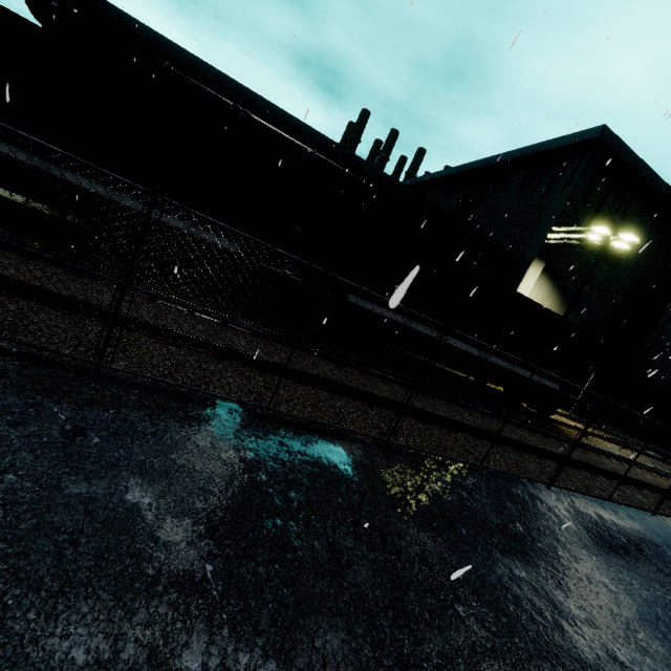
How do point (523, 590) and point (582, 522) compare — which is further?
point (582, 522)

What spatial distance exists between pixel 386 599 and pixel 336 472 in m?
1.37

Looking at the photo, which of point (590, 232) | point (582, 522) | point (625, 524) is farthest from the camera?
point (590, 232)

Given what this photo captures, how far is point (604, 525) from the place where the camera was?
22.0ft

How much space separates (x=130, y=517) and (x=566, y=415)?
21563 millimetres

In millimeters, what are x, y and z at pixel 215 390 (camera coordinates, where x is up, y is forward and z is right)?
(-765, 4660, -1667)

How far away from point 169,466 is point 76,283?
4.73 meters

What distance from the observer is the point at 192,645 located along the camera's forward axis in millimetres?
2068

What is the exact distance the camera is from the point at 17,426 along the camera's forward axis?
9.14 feet

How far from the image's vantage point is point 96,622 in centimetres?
195

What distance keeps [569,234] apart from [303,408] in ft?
77.6

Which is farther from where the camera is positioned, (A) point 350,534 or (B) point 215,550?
(A) point 350,534

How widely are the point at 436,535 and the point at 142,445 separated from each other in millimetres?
3510

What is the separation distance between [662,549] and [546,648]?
553cm

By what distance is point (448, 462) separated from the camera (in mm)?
5988

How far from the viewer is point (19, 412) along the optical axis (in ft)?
9.61

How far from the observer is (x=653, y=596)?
532cm

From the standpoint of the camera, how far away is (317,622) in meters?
2.50

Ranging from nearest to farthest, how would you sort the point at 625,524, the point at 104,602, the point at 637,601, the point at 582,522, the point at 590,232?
the point at 104,602
the point at 637,601
the point at 582,522
the point at 625,524
the point at 590,232

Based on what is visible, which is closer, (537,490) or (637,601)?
(637,601)

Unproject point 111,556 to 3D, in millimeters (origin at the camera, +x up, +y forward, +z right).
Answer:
(-1458, 2217, -1479)

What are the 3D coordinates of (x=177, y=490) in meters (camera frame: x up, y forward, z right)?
(-1.33, 2.88, -1.36)

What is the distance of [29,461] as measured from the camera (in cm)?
253
